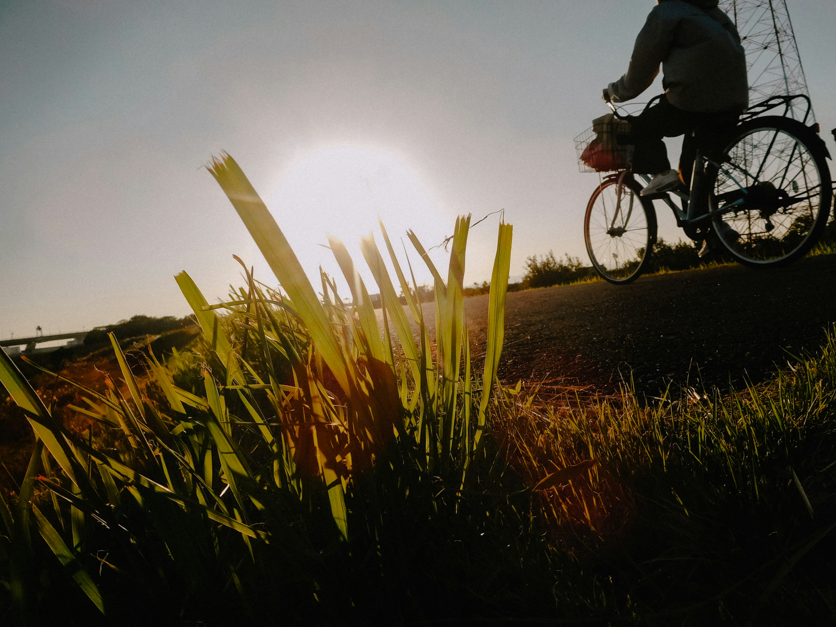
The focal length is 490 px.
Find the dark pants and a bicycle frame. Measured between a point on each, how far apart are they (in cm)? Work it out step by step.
Dark pants: at (675, 127), depth ≈ 251.9 cm
Bicycle frame: at (698, 191), depth ≈ 232.0 cm
Gap across the image ≈ 37.6 cm
Depth gap = 251.9 − 232.0 = 19.9 cm
Total distance = √(gap across the image² + depth gap²) = √(37.6² + 19.9²) = 42.5 cm
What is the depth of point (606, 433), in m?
0.917
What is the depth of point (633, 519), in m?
0.785
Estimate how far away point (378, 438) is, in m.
0.707
